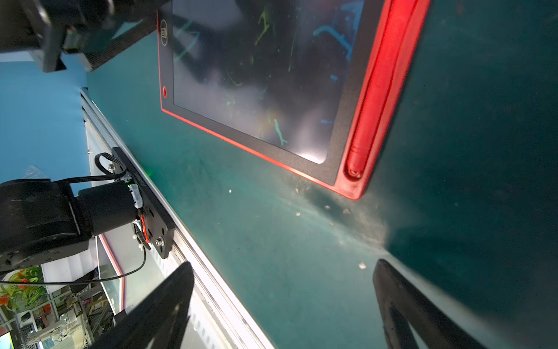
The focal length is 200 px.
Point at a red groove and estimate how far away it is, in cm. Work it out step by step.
Location: (401, 60)
Edges: (361, 90), (396, 101)
Size in pixels = √((396 − 361)² + (101 − 90)²) = 37 px
True size ≈ 1.7 cm
Depth = focal length × true size / size in pixels = 200 × 1.7 / 37 = 9.2 cm
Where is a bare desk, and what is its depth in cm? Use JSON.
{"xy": [483, 151], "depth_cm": 7.8}
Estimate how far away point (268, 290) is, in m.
0.171
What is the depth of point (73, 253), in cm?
24.4
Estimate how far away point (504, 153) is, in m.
0.075
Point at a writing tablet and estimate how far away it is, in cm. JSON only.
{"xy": [256, 76], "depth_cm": 13.6}
